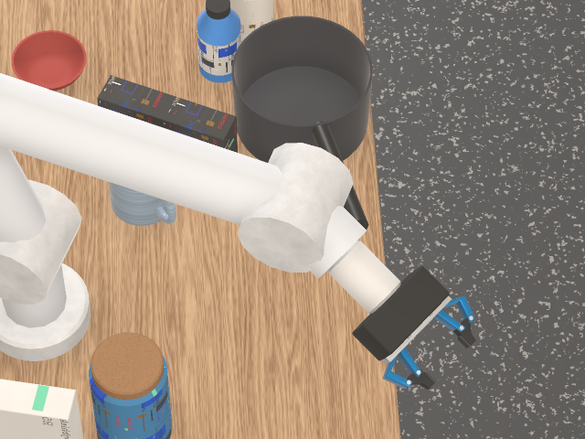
Give me the depth of the jar near x=130, y=389.
2.37 metres, roughly.
Find the distance between the bowl near x=49, y=59 and the camera.
Estimated at 2.81 metres.
How far away from the viewer does the bottle near x=218, y=40 sit?
Looks like 2.73 metres.
How far does the spot at pixel x=334, y=79 lie from the point of view of this shot?
It's 2.79 metres away.
the depth at the pot near x=303, y=90?
2.78 metres.
Estimate the distance that separates the bowl near x=49, y=59 and the bottle near x=218, y=40.
That's roughly 0.23 metres.
So which is further, the spot at pixel x=572, y=382 or the spot at pixel x=203, y=363?
The spot at pixel x=572, y=382 lies farther out.
Seen from the camera, which is farther off, the spot at pixel x=248, y=183 or the spot at pixel x=254, y=26?
The spot at pixel x=254, y=26 is farther.
